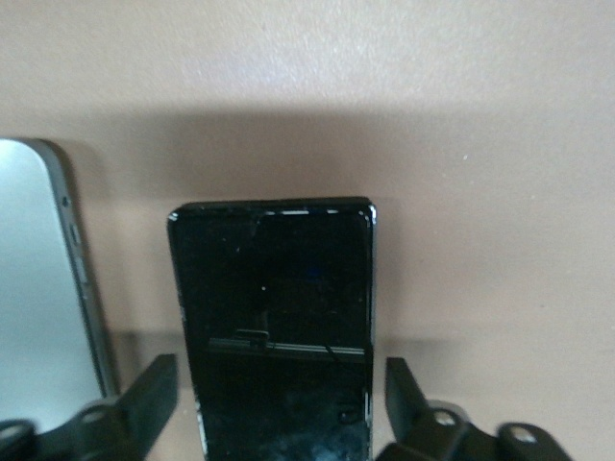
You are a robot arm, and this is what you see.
> Where is the phone located at (274, 276) vertically relative to where my hand is pointing, in the wrist camera image?
up 4.8 centimeters
> distance from camera to the phone located at (274, 276)?
~13.2 centimeters
> Sideways adjustment for the phone located at (274, 276)?
left 0.2 centimeters
